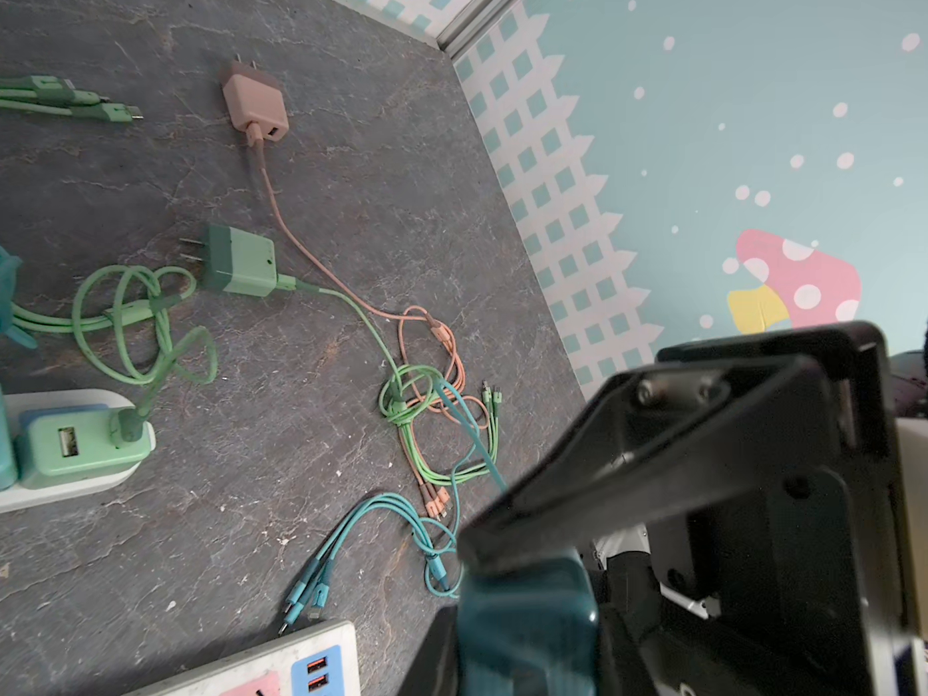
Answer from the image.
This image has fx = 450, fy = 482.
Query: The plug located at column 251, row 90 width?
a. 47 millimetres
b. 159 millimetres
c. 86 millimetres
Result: a
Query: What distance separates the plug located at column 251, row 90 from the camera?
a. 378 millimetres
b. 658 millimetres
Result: a
